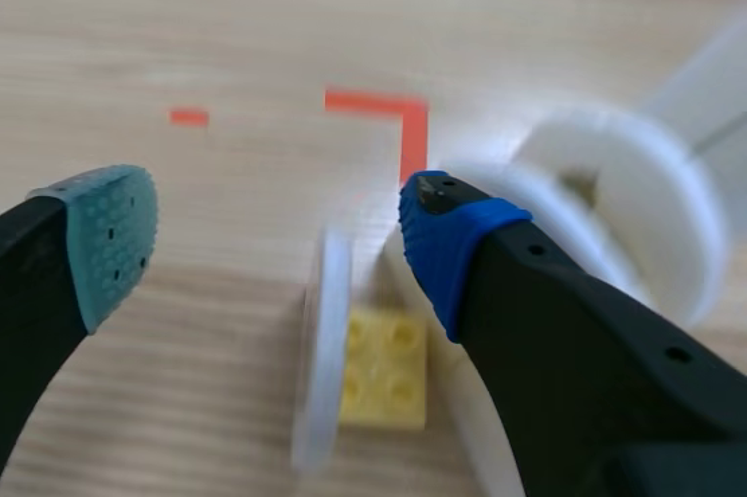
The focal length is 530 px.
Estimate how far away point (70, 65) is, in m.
0.219
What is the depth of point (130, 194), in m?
0.128
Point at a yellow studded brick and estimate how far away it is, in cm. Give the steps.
Pixel: (387, 366)
Opposite edges: (381, 429), (390, 308)
Apparent size = √((390 - 381)² + (429 - 308)²) = 121 px
Real size ≈ 3.8 cm
Distance from the camera = focal length × real size / apparent size = 530 × 3.8 / 121 = 16.6 cm
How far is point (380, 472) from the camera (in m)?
0.163
